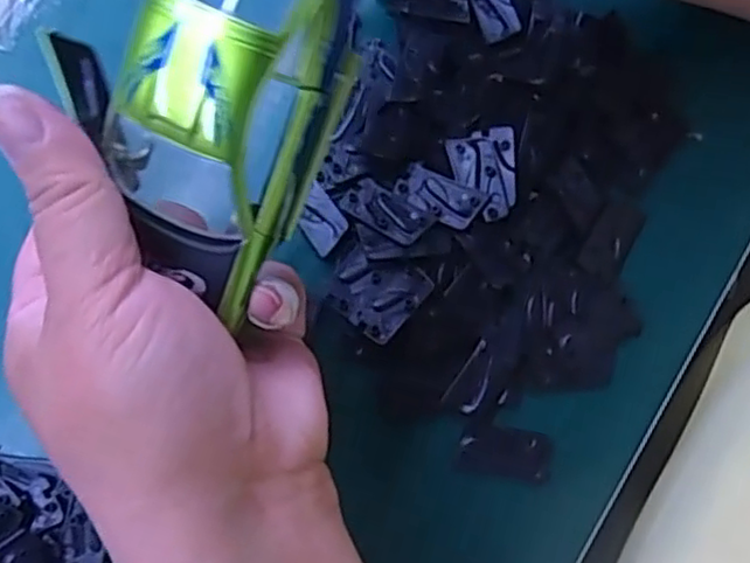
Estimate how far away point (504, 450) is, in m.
0.279
